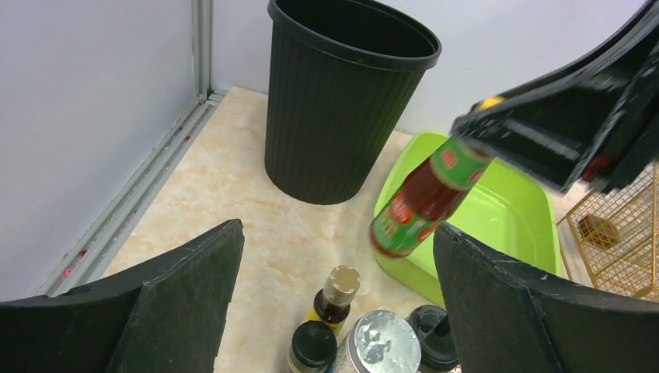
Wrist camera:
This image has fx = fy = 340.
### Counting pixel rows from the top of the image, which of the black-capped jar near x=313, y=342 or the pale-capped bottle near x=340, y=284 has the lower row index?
the pale-capped bottle

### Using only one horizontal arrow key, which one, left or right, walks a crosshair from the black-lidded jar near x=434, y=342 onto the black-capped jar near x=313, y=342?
left

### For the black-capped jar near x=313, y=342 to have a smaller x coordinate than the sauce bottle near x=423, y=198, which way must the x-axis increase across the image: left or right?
right

